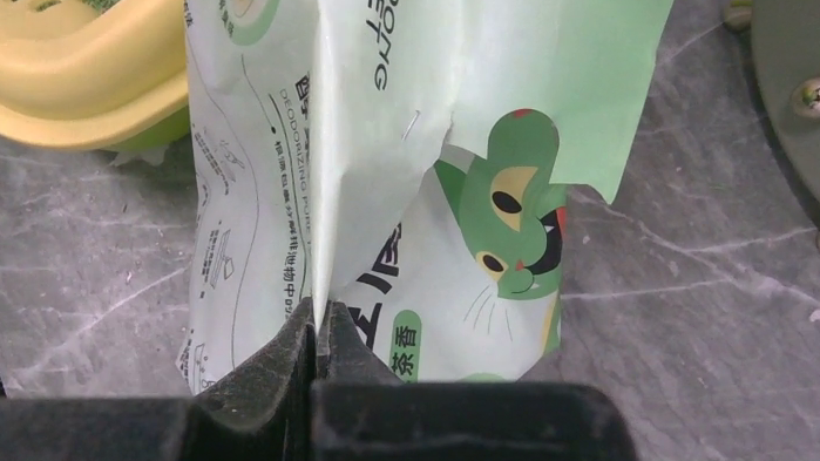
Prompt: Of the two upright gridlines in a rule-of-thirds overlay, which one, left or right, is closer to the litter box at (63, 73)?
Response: Left.

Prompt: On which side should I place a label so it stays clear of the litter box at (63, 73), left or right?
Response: Right.

